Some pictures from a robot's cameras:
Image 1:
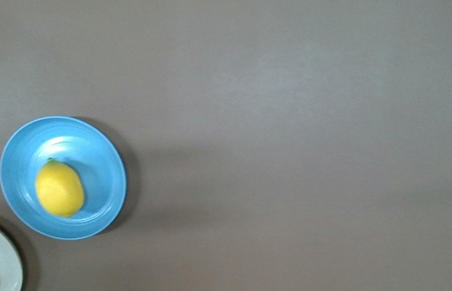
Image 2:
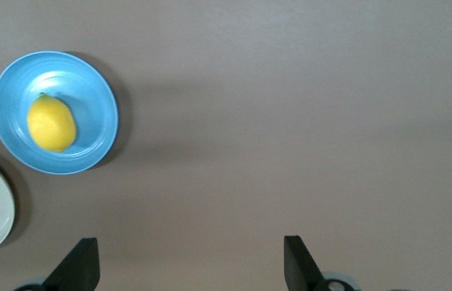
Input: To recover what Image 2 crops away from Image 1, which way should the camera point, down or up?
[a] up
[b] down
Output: [a] up
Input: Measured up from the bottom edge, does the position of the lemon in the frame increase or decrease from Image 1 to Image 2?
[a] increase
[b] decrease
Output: [a] increase
